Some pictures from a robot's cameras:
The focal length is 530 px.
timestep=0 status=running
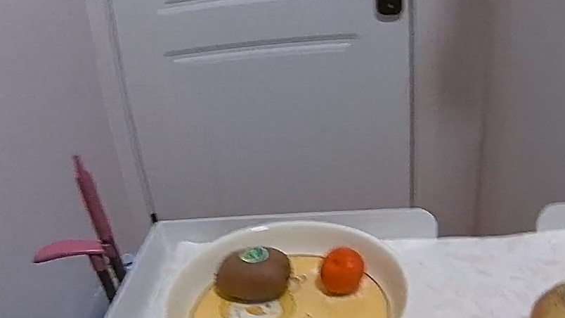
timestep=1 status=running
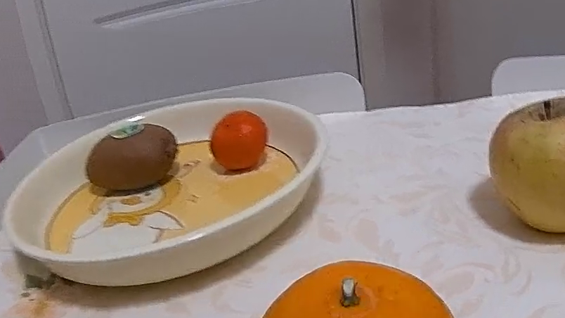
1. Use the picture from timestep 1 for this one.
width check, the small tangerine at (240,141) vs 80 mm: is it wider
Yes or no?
no
